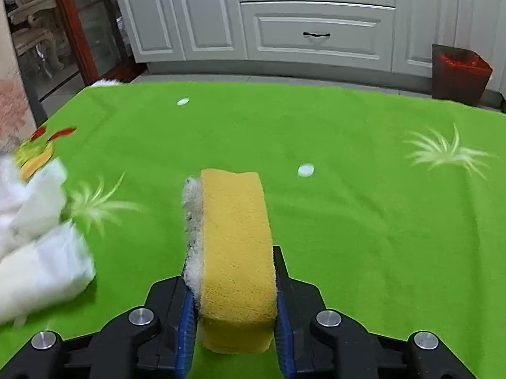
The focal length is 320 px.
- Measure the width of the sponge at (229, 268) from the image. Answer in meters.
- About 0.028 m, judging by the image.
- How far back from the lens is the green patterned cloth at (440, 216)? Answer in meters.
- 0.157 m, roughly.
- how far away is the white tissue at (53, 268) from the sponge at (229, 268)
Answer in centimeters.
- That's roughly 10.8 cm.
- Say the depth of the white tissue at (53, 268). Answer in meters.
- Maybe 0.146 m.
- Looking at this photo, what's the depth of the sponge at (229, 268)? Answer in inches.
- It's about 3.8 in away.
